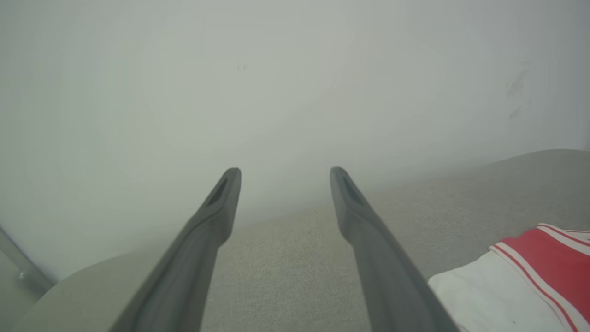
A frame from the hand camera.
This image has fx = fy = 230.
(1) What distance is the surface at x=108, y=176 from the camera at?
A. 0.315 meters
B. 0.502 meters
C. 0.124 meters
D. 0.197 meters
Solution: B. 0.502 meters
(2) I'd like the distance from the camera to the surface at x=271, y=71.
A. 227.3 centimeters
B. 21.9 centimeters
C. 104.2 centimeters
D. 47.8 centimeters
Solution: D. 47.8 centimeters
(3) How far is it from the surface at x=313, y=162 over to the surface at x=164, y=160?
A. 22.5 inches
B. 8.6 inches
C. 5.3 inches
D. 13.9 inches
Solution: D. 13.9 inches
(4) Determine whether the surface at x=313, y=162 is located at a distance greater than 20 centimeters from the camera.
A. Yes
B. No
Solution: A. Yes
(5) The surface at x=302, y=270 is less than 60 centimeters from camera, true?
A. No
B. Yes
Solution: B. Yes
